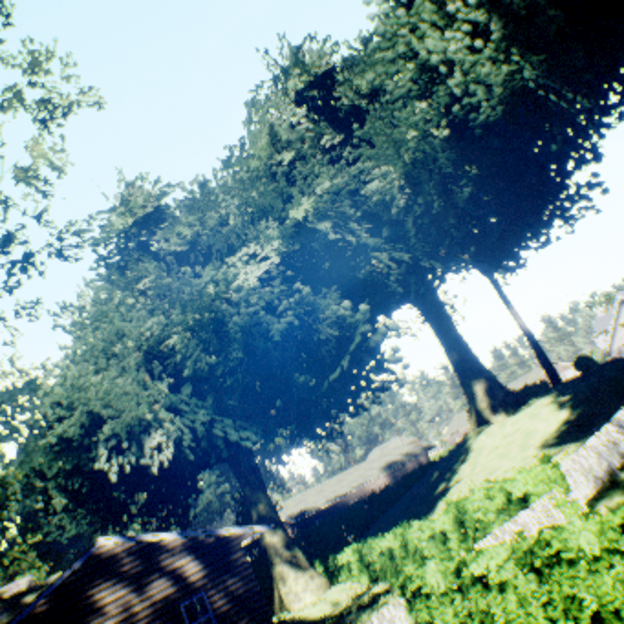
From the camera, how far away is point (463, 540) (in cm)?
2427

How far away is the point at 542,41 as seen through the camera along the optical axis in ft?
62.2

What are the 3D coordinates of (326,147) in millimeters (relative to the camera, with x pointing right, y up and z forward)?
(878, 11208, 38661)

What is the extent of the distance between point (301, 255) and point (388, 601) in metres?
15.9

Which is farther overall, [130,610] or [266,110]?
[266,110]

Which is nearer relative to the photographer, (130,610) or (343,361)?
(130,610)

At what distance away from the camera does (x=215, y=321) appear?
2596 cm

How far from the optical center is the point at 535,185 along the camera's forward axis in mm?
34569

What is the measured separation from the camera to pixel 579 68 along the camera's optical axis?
1718 cm

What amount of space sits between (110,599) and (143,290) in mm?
17146

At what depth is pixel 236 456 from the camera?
33.1 meters

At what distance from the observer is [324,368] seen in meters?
31.1

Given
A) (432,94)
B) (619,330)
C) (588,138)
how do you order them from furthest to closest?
(619,330) → (432,94) → (588,138)

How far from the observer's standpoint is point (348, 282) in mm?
36406

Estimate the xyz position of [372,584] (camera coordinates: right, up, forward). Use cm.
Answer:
(282, -1333, 3104)

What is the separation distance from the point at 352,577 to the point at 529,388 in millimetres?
18408

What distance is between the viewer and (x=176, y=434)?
28994 millimetres

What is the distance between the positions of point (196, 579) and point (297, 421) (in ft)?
34.3

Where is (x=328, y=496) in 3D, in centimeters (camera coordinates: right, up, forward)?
(143, -1947, 6578)

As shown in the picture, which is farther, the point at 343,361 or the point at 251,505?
the point at 251,505

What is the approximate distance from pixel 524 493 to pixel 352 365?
37.1ft

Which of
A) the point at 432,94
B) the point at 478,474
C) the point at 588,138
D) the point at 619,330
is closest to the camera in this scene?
the point at 588,138

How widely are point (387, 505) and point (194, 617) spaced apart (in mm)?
30482
